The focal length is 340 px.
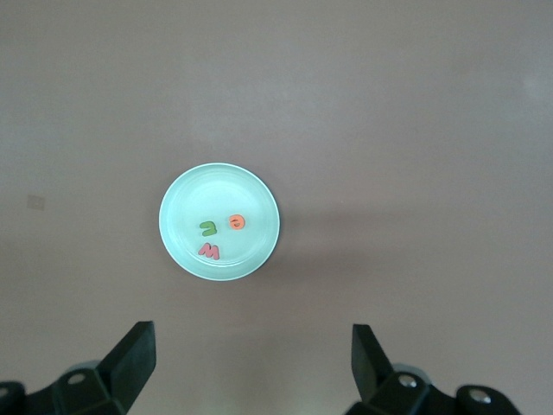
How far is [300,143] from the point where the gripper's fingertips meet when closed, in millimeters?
424

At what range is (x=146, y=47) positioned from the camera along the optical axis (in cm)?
52.9

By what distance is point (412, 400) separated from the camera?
0.095 meters

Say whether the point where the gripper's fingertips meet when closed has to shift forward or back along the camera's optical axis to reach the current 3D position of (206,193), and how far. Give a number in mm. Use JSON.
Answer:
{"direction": "forward", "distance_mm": 399}

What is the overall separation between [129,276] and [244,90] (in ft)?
1.248

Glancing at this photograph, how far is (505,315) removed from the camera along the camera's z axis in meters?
0.595

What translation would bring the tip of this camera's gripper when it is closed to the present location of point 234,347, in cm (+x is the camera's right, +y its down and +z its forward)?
(-7.0, 19.5, 44.9)

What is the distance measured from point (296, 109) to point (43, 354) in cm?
64.5

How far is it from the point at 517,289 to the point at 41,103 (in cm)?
87.3

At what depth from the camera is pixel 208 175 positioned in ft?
1.815

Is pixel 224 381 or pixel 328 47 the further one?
pixel 224 381

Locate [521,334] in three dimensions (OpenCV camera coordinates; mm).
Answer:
(441, 227, 601)

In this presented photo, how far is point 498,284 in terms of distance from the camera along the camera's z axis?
586 mm

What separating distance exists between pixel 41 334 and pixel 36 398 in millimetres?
650

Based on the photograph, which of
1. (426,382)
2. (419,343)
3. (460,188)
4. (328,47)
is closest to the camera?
(426,382)

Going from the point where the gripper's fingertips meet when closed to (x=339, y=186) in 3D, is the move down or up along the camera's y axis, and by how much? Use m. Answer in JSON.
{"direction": "up", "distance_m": 0.098}

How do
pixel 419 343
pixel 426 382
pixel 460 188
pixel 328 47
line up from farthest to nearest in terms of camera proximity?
pixel 419 343
pixel 460 188
pixel 328 47
pixel 426 382

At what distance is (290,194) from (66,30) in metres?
0.443

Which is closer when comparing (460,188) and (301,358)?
(460,188)

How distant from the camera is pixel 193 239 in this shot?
22.65 inches

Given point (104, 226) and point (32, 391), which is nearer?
point (104, 226)

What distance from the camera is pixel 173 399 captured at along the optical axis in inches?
24.95

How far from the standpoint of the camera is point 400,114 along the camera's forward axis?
21.31 inches

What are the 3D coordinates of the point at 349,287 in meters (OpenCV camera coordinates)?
(0.125, 0.139, 0.591)

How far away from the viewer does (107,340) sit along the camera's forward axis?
2.016 feet

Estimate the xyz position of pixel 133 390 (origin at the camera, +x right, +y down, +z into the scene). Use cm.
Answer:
(-5.5, 6.9, 12.6)

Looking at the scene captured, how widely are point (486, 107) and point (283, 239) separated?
39.5cm
